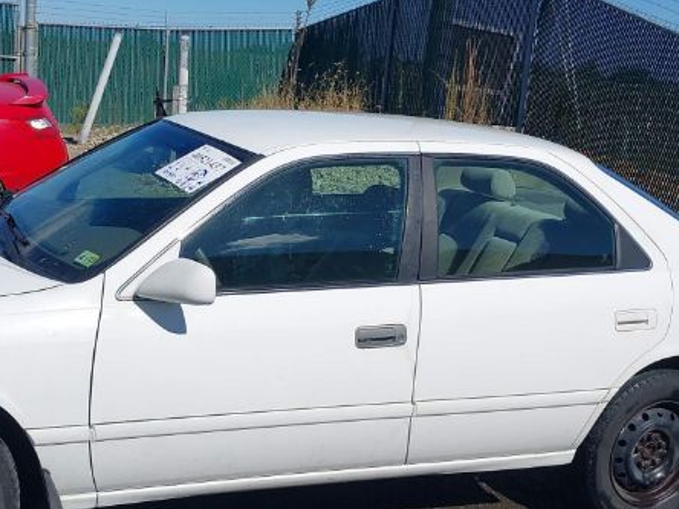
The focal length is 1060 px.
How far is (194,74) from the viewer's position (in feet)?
62.3

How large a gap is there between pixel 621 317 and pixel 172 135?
6.22ft

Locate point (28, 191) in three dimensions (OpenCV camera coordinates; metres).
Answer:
(-1.32, -0.27, 4.39)

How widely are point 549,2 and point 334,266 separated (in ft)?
25.3

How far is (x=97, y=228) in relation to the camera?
3806mm

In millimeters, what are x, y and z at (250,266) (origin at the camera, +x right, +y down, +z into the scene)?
(-305, 41, 3605)

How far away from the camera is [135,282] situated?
338 centimetres

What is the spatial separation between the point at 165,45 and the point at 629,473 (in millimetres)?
15296

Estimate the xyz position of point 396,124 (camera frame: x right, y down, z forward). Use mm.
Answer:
(227, -523, 4307)

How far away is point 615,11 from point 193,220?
704cm

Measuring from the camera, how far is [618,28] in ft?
31.6

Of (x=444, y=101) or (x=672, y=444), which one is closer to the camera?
(x=672, y=444)

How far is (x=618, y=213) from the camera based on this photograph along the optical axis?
422 cm

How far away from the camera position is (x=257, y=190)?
3689 millimetres

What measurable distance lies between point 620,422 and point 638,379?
0.18 m

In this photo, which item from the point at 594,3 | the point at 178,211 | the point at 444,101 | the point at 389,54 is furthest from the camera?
the point at 389,54

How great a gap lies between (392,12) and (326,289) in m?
12.0

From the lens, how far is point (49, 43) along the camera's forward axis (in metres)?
17.6

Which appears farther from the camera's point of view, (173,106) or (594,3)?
(173,106)

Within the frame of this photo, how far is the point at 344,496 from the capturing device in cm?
447

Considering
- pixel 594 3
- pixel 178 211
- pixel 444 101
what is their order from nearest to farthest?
1. pixel 178 211
2. pixel 594 3
3. pixel 444 101

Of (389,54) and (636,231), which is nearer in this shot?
(636,231)

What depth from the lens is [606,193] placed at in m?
4.23
